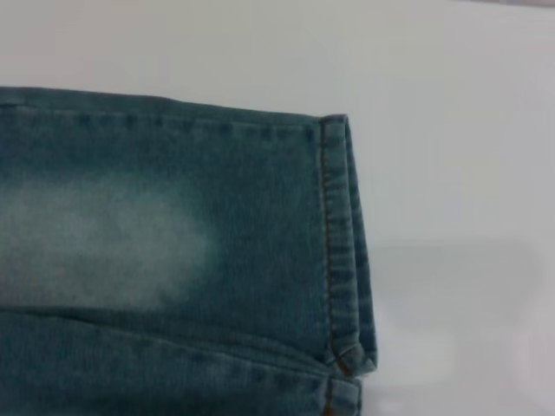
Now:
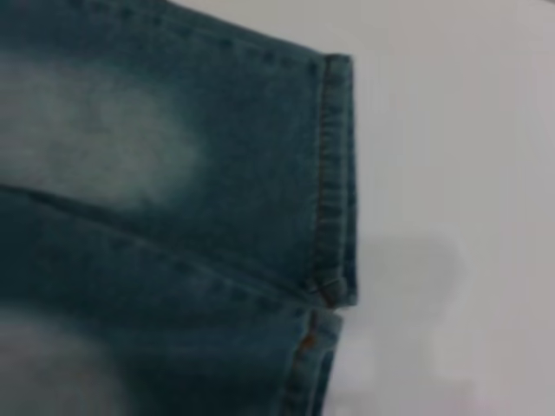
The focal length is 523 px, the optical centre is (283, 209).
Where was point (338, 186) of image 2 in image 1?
[346, 249]
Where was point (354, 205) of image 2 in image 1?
[365, 265]
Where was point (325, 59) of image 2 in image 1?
[320, 123]
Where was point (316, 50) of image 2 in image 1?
[311, 116]
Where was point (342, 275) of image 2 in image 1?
[359, 340]
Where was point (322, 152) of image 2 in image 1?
[327, 216]
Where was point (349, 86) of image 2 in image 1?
[346, 145]
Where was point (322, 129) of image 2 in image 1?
[325, 194]
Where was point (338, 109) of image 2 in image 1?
[339, 170]
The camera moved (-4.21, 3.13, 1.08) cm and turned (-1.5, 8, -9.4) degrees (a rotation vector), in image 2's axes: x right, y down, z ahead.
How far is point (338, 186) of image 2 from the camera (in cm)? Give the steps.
Match in image 1: (346, 249)
Lens distortion: small
Corrected for the turn = (346, 249) rotated by (1.5, -8, 9.4) degrees = (267, 239)
Shift in x = 267 - 338 = -71 px
Pixels from centre = 267 - 283 = -16 px
Depth = (focal length * move right - pixels from centre * move ahead) / shift = (523 * (-4.21) - (-16) * 1.08) / (-71) = (-2201.83 - (-17.28)) / (-71) = -2184.55 / (-71) = 30.8 cm
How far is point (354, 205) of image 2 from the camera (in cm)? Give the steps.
Match in image 1: (365, 265)
Lens distortion: small
Corrected for the turn = (365, 265) rotated by (1.5, -8, 9.4) degrees = (283, 257)
Shift in x = 283 - 354 = -71 px
Pixels from centre = 283 - 283 = 0 px
Depth = (focal length * move right - pixels from centre * move ahead) / shift = (523 * (-4.21) - 0 * 1.08) / (-71) = (-2201.83 - 0) / (-71) = -2201.83 / (-71) = 31.0 cm
